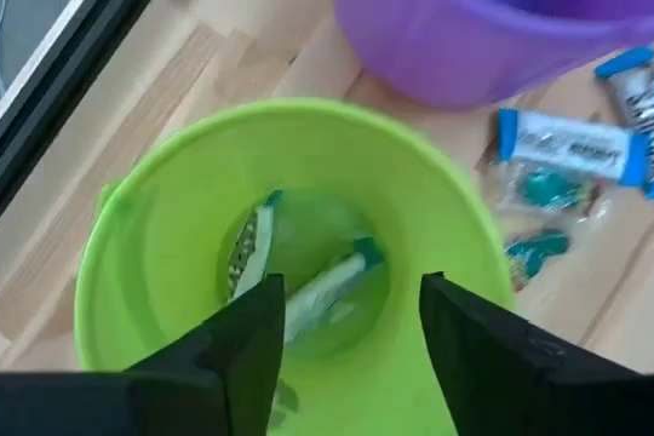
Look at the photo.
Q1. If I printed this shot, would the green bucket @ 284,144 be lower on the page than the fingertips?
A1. nope

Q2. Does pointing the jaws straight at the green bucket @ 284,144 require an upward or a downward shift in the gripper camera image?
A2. up

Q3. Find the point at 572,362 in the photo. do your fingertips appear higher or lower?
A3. higher

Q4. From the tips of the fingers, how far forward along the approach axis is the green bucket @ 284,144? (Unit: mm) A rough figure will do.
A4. about 58mm

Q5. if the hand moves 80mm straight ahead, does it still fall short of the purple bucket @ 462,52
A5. nope

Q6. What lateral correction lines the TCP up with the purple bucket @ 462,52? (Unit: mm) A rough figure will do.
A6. right: 43mm

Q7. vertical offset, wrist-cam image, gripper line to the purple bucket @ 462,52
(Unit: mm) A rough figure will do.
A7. up: 65mm

